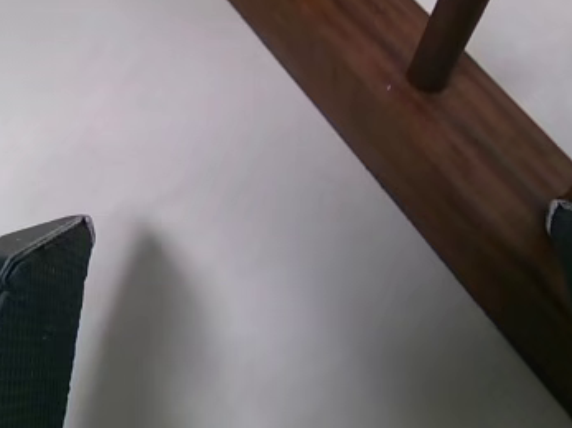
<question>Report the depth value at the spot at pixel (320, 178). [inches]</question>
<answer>Approx. 5.3 inches.</answer>
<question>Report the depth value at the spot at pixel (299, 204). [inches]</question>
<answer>Approx. 5.1 inches.</answer>
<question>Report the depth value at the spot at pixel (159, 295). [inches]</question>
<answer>Approx. 4.6 inches.</answer>
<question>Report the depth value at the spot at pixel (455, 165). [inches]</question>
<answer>Approx. 4.6 inches.</answer>
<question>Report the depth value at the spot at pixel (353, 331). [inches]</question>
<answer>Approx. 4.6 inches.</answer>
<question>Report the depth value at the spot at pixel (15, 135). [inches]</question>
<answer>Approx. 5.1 inches.</answer>
